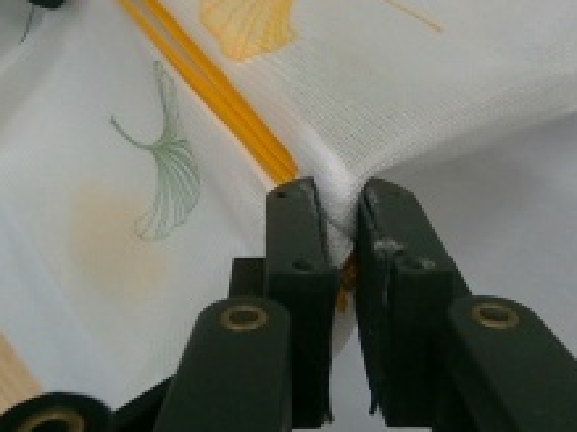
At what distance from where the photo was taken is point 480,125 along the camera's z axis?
0.128 meters

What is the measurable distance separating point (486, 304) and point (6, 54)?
23.2 cm

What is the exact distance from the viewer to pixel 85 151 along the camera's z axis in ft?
0.689

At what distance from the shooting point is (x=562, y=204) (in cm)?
15.7

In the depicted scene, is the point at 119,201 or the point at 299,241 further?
the point at 119,201

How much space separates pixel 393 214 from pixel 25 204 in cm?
16.6

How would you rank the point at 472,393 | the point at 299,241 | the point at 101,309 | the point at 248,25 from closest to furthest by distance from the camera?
the point at 472,393 < the point at 299,241 < the point at 248,25 < the point at 101,309

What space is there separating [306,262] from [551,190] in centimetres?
10.7

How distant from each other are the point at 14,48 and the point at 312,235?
0.666ft

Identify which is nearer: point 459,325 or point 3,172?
point 459,325

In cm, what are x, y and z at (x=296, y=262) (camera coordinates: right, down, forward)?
(0.1, 0.6, 8.1)

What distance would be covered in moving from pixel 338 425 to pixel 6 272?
0.424 ft

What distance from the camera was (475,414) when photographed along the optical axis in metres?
0.063

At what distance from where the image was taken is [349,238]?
4.19 inches

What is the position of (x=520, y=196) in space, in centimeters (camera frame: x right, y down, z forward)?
(6.6, -0.6, 16.1)

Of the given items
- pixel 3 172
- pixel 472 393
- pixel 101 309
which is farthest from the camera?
pixel 3 172

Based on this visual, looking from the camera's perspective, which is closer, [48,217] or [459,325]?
[459,325]

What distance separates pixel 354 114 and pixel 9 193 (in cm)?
15.4

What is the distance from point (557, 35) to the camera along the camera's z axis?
171 mm

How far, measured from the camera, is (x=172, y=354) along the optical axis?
173mm

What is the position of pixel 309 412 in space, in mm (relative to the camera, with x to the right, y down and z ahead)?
(3, 28, 81)

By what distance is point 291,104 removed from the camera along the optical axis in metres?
0.122

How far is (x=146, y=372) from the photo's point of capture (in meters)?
0.174
